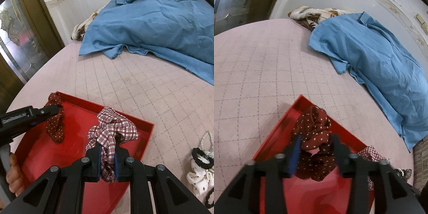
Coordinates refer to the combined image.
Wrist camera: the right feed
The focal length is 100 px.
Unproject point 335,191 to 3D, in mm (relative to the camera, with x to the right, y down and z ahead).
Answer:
(28, 149, 131)

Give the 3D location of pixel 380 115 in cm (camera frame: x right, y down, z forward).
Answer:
(25.6, 3.4, 38.1)

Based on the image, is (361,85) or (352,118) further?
(361,85)

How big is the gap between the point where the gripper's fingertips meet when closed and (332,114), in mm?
104

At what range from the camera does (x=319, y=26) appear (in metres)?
0.331

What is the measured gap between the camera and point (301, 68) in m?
0.251

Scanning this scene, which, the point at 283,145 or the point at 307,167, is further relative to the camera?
the point at 283,145

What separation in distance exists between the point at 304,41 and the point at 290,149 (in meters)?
0.387

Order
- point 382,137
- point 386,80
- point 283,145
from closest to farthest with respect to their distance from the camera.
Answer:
point 283,145 → point 382,137 → point 386,80

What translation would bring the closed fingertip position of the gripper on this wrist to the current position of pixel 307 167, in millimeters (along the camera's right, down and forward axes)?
(-11, 33, -25)

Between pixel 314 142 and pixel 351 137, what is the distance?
10.3 centimetres

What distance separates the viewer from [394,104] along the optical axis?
42.2 centimetres

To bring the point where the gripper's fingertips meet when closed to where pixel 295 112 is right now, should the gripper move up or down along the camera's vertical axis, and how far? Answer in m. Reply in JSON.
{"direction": "up", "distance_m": 0.030}

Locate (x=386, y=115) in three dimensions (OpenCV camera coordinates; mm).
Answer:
(321, 38, 418)

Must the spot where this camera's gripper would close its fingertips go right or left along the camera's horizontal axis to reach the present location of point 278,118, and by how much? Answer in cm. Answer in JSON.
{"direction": "left", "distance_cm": 6.4}

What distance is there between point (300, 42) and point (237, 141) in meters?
0.363

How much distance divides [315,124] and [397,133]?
54.4 cm

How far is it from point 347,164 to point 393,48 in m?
0.675

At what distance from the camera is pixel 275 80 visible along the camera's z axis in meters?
0.188

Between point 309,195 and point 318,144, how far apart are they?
0.095m

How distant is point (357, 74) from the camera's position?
1.384 ft

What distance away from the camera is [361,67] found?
1.265 feet

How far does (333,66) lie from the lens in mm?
344

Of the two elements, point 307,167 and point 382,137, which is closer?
point 307,167

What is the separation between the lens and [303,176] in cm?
11.8

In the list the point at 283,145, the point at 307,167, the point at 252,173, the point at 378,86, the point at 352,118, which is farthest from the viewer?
the point at 378,86

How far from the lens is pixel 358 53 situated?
1.150 ft
